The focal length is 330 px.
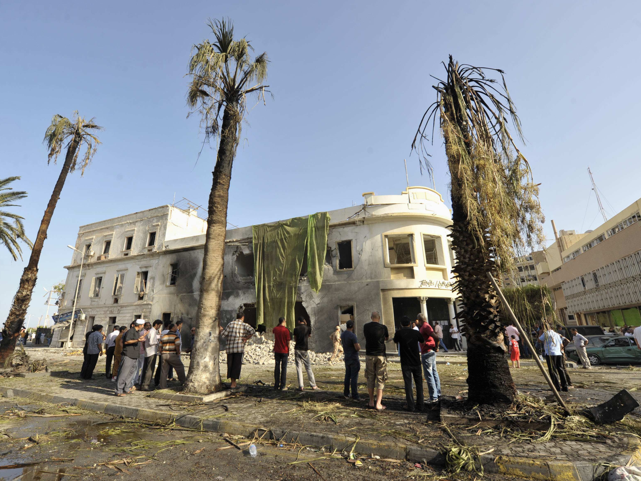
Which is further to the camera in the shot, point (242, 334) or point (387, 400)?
point (242, 334)

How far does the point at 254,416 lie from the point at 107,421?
2.58m

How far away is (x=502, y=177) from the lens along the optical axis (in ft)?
20.6

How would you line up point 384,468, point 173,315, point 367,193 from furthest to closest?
point 173,315
point 367,193
point 384,468

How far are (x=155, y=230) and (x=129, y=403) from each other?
24.3 meters

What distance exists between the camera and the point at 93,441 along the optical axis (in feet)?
15.0

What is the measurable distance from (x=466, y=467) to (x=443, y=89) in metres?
6.70

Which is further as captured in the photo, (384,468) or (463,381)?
(463,381)

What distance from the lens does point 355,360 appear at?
23.2ft

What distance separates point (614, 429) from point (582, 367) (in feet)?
36.7

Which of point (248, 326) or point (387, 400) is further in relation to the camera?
point (248, 326)

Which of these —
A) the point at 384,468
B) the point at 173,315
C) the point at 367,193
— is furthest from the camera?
the point at 173,315

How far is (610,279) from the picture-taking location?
33.4 metres

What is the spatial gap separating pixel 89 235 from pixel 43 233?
21.9m

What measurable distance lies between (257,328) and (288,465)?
1877 centimetres

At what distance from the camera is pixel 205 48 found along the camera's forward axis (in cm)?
871

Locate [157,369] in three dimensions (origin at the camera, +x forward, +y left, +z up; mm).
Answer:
(9143, 4517, -3572)

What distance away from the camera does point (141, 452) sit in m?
4.17

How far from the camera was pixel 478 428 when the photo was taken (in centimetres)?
470

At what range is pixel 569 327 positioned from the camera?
1719 cm

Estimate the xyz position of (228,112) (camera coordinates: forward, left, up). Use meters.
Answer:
(9.11, 2.53, 3.51)

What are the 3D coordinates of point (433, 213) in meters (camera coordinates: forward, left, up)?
(20.62, -6.90, 1.67)

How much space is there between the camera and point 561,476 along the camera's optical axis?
3.45 m
